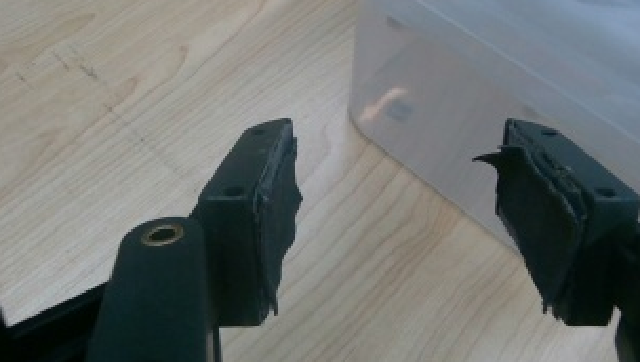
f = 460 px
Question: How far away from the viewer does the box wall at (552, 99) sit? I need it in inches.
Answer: 5.3 inches

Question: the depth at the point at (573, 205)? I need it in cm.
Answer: 7.7 centimetres

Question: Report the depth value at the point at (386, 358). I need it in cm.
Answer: 18.9 centimetres

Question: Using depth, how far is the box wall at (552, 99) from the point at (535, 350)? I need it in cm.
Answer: 11.4 centimetres

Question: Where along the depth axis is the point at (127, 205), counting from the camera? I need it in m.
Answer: 0.222 metres

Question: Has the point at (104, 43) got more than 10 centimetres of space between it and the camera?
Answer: yep

